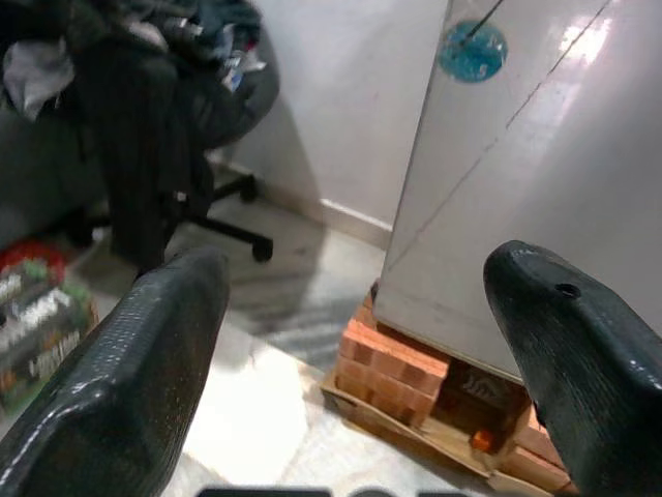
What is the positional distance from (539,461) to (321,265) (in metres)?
0.686

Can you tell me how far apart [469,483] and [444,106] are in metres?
0.683

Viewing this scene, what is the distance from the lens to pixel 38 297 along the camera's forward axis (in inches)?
32.10

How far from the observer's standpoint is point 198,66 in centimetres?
78.5

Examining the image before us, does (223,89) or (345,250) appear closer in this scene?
(223,89)

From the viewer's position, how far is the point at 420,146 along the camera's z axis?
58.5cm

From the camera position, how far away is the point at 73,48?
2.111ft

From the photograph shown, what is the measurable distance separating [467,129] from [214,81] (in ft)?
1.696

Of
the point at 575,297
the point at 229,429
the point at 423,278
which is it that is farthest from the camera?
the point at 229,429

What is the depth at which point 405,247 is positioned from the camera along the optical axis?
686mm

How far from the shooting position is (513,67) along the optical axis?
0.479 m

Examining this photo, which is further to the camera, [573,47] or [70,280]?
[70,280]

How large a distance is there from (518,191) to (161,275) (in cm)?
56.3

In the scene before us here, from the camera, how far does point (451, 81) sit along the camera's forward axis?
515mm

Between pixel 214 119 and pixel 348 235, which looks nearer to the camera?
pixel 214 119

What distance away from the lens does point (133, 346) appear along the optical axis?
60mm

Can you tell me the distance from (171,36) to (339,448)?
823 mm

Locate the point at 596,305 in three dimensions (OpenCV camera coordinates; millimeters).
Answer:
(43, 10, 69)

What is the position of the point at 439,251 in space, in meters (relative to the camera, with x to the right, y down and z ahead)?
(0.165, 0.006, 0.663)

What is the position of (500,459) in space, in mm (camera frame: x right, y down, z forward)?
(296, 380, 748)

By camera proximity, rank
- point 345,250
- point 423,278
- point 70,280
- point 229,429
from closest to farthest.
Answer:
point 423,278
point 229,429
point 70,280
point 345,250

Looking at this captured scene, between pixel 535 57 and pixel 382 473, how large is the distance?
0.727 meters

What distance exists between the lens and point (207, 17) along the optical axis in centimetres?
86.9
